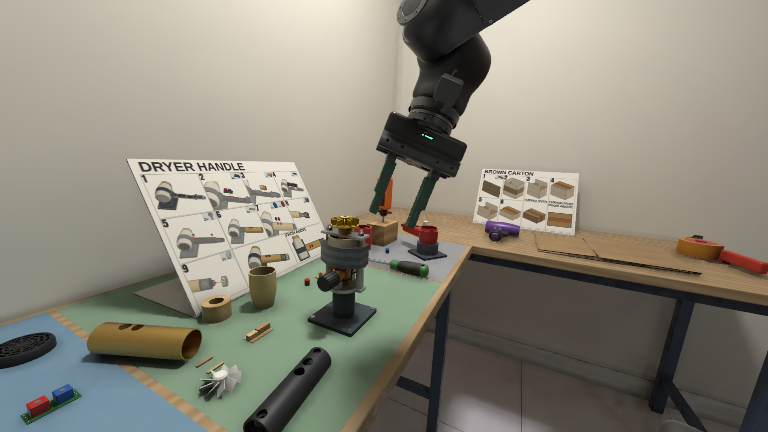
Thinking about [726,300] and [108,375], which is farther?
[726,300]

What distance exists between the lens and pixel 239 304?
0.526 metres

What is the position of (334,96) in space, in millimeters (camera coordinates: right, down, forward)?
(-202, -489, 1124)

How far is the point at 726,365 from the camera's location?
117.6cm

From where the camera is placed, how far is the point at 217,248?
548 mm

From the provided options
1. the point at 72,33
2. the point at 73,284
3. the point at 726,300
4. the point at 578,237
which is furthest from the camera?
the point at 578,237

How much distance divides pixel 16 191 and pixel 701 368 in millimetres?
2251

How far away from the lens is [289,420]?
297 mm

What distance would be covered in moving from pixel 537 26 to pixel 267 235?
1.496 m

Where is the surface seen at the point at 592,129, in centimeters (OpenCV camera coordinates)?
(94.8, -39.3, 125.1)

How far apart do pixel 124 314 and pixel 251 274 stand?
0.222m

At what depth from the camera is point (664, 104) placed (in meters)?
1.135

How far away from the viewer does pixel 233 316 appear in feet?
1.594

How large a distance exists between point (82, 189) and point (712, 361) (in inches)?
86.82

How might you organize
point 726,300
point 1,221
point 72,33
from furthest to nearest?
1. point 726,300
2. point 72,33
3. point 1,221

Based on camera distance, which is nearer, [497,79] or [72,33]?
[72,33]

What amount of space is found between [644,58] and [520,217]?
808 mm

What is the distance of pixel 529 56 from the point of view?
1313mm

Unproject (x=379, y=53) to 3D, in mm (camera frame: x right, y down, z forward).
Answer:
(-23, -828, 1402)

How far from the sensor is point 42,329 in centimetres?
42.9

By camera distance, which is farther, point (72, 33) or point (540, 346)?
point (540, 346)

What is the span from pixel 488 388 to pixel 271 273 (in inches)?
52.01

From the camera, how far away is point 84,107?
497 mm
